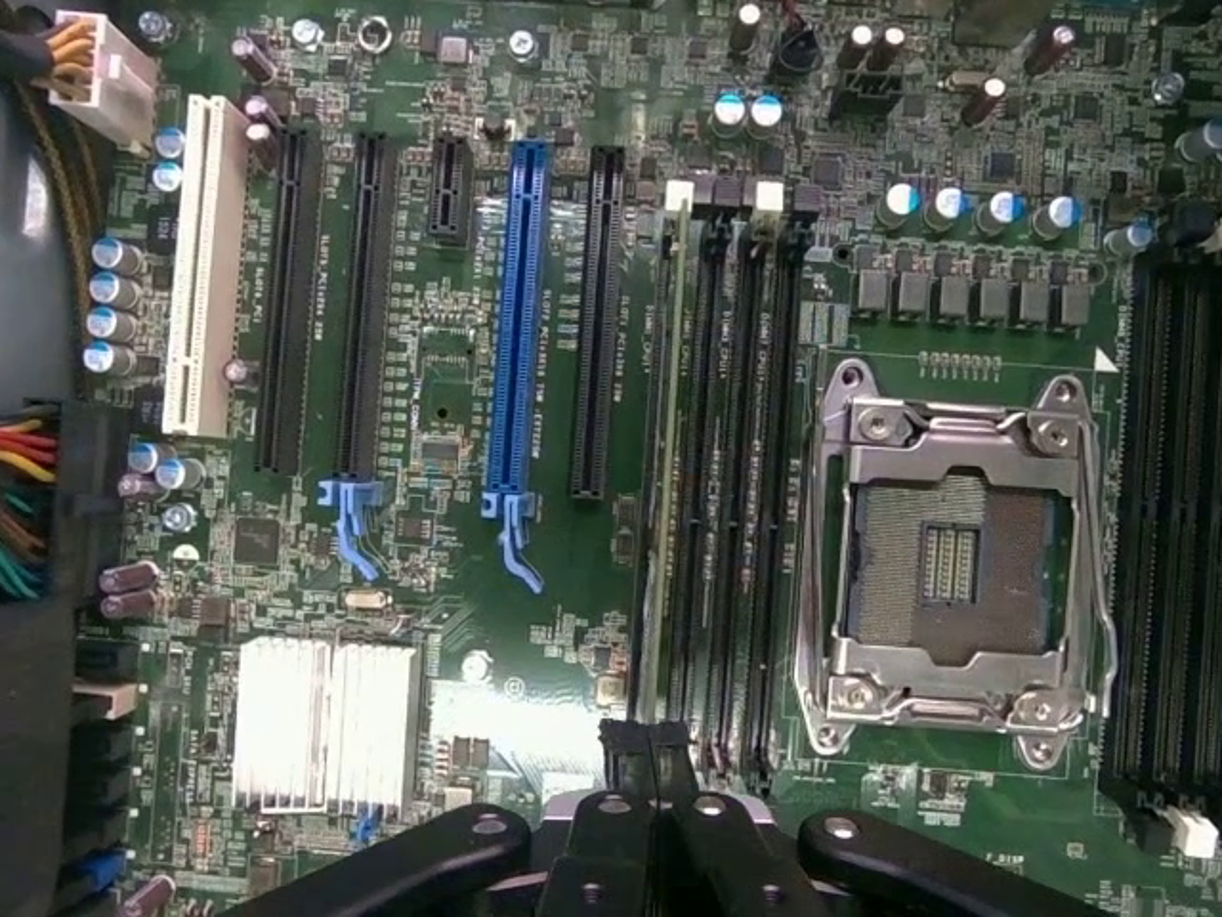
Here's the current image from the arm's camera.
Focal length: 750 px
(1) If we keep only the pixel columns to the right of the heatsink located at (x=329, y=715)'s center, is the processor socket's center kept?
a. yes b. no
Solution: a
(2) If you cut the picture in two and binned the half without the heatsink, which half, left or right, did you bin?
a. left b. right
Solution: b
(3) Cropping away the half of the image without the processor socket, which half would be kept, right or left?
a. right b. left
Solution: a
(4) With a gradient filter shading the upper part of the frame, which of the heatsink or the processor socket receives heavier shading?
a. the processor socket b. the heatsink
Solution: a
